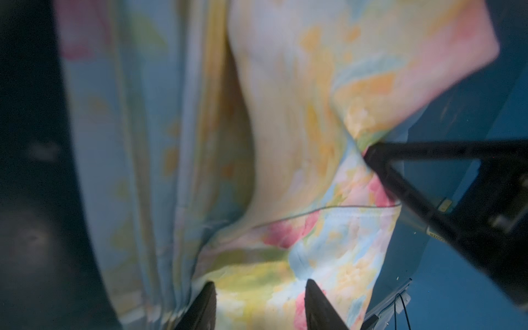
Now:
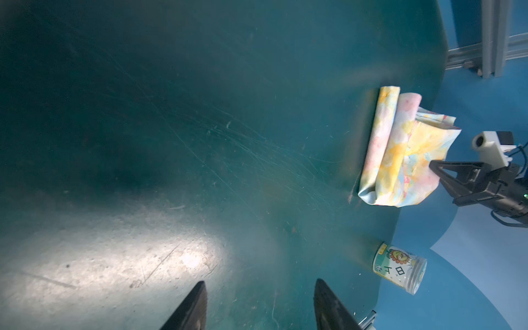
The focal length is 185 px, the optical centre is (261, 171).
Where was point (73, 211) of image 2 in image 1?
out of view
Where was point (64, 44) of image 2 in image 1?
out of view
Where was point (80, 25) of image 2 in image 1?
out of view
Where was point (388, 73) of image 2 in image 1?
out of view
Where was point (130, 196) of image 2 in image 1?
out of view
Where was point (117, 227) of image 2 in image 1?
out of view
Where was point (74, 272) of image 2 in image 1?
out of view
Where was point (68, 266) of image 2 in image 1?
out of view
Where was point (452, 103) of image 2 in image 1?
out of view
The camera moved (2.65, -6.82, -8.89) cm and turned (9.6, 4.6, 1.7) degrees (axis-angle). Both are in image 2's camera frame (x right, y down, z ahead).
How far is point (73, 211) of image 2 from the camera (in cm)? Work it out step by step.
In image 1: out of view, so can't triangulate
Depth by eye: about 10.3 cm
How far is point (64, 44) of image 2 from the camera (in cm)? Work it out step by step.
In image 1: out of view, so can't triangulate
Depth by eye: about 8.9 cm
